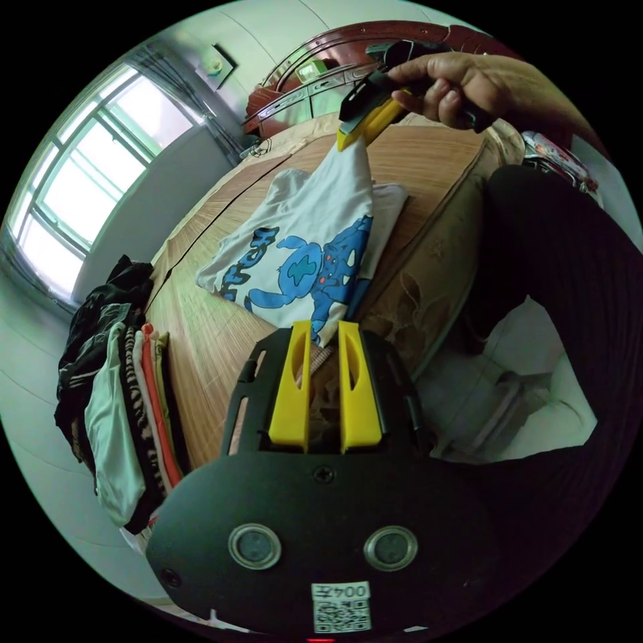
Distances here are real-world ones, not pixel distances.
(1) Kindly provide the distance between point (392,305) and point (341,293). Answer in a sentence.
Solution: The real-world distance between point (392,305) and point (341,293) is approximately 7.0 centimetres.
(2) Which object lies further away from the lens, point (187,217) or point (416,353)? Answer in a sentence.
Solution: Out of point (187,217) and point (416,353), the one further from the camera is point (187,217).
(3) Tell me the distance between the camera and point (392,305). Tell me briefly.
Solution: Along the camera's viewing axis, point (392,305) is 23.0 centimetres out.
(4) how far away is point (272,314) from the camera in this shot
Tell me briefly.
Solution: Along the camera's viewing axis, point (272,314) is 26.9 centimetres out.
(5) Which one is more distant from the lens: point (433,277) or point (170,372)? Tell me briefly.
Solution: For point (433,277) versus point (170,372), the deeper object is point (170,372).
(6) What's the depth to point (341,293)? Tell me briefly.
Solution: The scene depth at point (341,293) is 21.4 centimetres.
